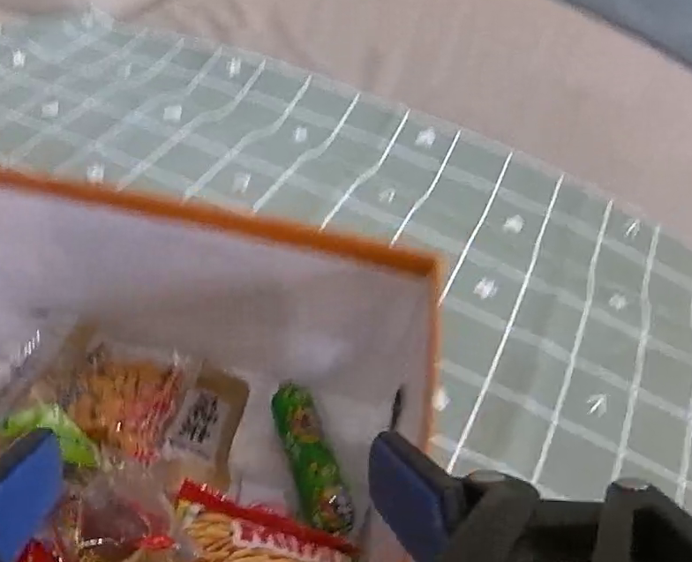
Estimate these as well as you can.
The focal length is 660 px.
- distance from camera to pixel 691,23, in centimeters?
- 72.7 centimeters
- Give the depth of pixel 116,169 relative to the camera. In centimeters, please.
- 45.9 centimeters
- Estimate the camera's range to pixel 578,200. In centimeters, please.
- 52.4 centimeters
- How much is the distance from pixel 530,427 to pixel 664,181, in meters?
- 0.328 meters
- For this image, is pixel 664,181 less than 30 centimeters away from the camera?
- No
